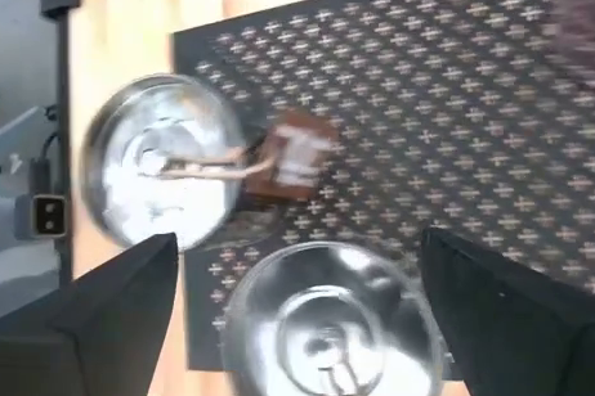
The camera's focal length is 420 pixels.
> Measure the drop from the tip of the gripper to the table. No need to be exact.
10 inches
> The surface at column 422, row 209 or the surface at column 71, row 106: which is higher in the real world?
the surface at column 422, row 209
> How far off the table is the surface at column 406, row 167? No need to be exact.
5 inches
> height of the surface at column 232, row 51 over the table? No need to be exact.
5 inches
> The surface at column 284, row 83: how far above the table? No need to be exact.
5 inches
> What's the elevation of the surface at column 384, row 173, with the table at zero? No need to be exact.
5 inches
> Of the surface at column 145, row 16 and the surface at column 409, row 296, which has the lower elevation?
the surface at column 145, row 16
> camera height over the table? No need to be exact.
15 inches
